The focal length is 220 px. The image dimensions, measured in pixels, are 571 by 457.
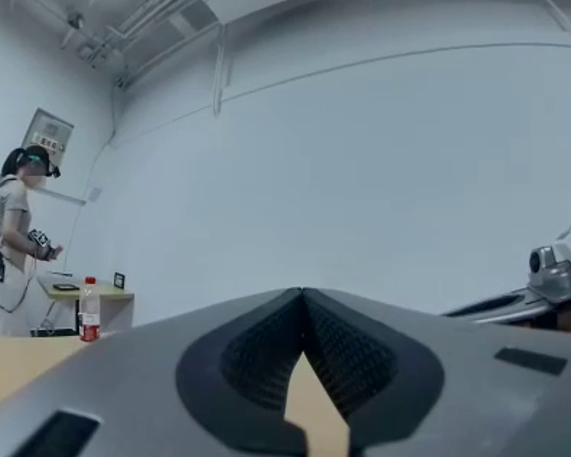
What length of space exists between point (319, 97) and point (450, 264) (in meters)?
1.09

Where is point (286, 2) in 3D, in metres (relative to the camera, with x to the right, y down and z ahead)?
(-0.036, -2.082, 1.362)

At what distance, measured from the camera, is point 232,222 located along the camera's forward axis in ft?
4.01

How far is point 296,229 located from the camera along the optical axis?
1061 millimetres

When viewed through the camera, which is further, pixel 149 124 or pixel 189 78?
pixel 149 124

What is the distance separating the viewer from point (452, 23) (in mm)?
772

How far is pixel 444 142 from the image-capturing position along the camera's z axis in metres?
0.80

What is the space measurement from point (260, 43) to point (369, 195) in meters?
1.59

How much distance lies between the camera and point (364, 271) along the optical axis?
0.91 metres

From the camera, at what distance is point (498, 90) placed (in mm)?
669

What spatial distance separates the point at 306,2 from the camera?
1280 millimetres

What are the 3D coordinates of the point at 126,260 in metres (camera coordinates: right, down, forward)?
(-1.310, 0.309, 1.641)

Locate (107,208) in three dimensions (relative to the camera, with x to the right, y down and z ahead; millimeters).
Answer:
(-1810, -126, 1912)

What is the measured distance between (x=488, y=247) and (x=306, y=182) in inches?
34.55

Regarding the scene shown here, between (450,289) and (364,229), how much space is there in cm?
44.3

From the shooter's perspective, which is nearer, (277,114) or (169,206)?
(277,114)

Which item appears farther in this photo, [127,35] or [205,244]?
[127,35]

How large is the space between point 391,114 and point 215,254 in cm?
121.5

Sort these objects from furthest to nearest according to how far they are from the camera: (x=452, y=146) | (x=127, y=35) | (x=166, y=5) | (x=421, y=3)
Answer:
1. (x=127, y=35)
2. (x=166, y=5)
3. (x=421, y=3)
4. (x=452, y=146)

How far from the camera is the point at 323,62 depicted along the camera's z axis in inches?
43.31

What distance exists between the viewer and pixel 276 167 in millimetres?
1149

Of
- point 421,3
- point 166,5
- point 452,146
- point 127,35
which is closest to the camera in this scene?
point 452,146

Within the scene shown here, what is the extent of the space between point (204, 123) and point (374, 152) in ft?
4.05
